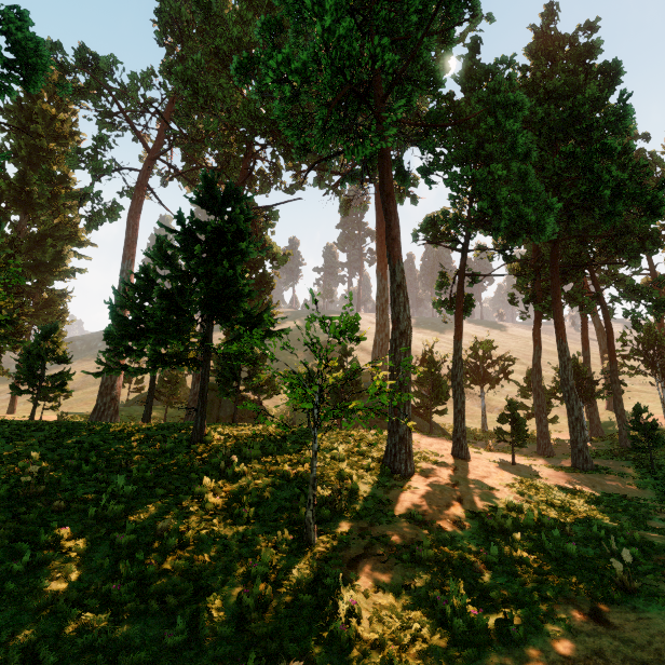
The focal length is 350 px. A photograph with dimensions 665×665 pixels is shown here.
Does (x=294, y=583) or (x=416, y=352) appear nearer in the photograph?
(x=294, y=583)

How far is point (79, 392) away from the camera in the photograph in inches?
1972

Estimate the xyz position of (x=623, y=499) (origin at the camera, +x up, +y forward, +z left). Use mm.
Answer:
(-7255, 14845, -12620)

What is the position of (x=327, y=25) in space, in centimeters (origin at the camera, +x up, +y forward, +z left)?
(1010, 1153, 16)

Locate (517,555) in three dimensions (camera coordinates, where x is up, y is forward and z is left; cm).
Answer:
(-501, 767, -416)

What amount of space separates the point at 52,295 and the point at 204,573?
4346 cm

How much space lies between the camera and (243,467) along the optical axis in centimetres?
1073

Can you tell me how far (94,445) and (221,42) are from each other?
1338 inches

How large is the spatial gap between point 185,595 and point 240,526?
2415 mm

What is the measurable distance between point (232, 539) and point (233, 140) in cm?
3599

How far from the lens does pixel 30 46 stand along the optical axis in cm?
1362

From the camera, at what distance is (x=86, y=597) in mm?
5473

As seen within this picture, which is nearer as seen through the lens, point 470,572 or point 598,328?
point 470,572

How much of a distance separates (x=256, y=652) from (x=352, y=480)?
6.82 metres

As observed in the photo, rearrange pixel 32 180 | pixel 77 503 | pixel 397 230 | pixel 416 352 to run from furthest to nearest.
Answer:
pixel 416 352
pixel 32 180
pixel 397 230
pixel 77 503

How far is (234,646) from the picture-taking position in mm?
4868

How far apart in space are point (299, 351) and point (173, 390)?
29758 millimetres

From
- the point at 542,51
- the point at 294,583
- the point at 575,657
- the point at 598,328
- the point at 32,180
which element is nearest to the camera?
the point at 575,657

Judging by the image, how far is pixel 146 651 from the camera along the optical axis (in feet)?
15.4

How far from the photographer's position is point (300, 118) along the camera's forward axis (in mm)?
22987

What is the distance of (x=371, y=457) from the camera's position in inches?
568

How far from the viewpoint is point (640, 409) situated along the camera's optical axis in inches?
774

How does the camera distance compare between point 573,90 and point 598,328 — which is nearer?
point 573,90
